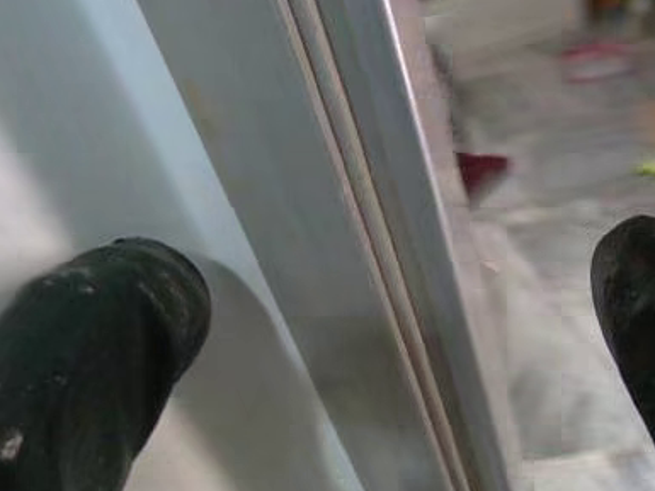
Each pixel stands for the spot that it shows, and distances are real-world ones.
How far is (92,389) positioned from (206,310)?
0.093ft

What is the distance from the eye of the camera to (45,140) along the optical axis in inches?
3.72

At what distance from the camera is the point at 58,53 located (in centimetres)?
9.3

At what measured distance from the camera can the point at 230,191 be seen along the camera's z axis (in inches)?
4.07

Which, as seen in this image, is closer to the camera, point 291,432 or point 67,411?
point 67,411

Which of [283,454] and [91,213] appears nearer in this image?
[91,213]

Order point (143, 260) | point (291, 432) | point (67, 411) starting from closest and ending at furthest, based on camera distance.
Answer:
1. point (67, 411)
2. point (143, 260)
3. point (291, 432)

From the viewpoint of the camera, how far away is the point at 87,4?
90 mm

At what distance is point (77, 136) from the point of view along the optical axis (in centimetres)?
9.6

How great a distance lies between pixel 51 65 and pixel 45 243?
0.080 ft

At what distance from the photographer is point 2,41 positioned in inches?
3.47

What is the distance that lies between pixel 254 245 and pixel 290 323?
0.015m

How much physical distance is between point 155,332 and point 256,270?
0.026m

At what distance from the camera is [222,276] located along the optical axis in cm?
10.9

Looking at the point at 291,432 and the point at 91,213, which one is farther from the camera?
the point at 291,432

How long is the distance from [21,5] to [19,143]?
0.018 m

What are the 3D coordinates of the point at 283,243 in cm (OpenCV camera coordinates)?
(-0.7, 0.0, 10.6)

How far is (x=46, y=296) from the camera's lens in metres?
0.075

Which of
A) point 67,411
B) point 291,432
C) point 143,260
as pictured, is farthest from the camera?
point 291,432

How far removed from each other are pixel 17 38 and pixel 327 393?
7.3 centimetres

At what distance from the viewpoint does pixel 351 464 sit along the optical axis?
0.134 m

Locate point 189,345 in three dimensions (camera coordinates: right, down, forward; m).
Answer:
(-0.020, 0.014, 0.099)

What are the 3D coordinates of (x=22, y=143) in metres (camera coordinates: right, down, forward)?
(-0.041, -0.014, 0.093)
